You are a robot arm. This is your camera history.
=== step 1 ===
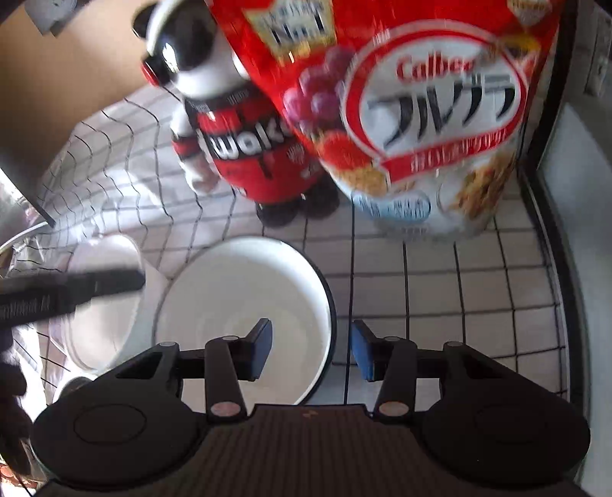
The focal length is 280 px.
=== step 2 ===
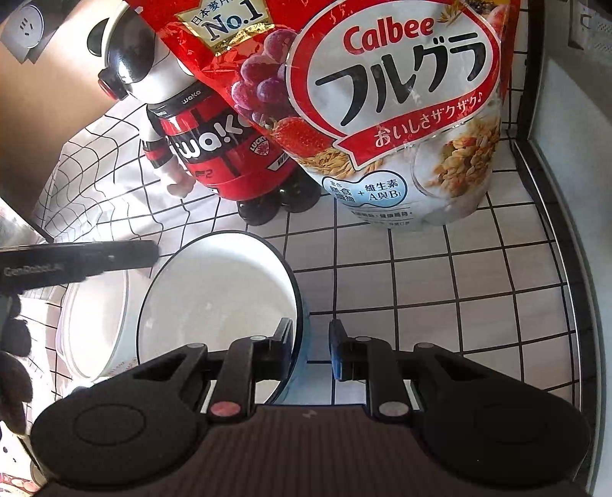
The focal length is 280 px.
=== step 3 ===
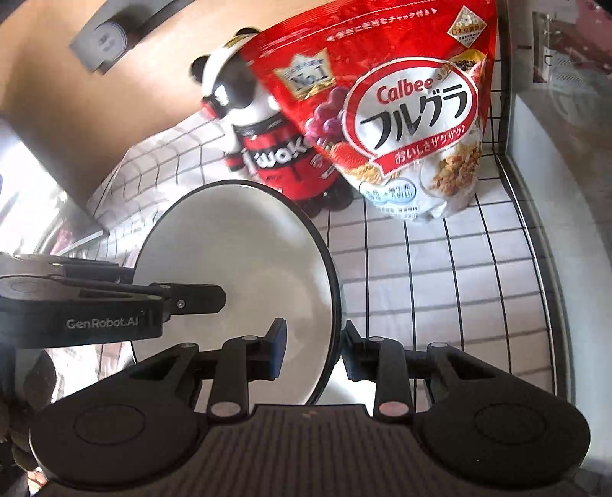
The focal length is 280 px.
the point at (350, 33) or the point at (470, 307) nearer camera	the point at (350, 33)
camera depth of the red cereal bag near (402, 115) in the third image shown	0.22 meters
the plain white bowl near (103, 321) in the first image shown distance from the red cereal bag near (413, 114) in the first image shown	0.37 meters
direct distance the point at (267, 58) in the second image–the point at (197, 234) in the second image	0.24 meters
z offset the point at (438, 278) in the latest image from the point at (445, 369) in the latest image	0.21 meters
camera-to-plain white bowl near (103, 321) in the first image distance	0.27 meters
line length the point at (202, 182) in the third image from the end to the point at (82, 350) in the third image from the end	0.22 meters
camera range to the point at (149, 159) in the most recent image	0.42 meters
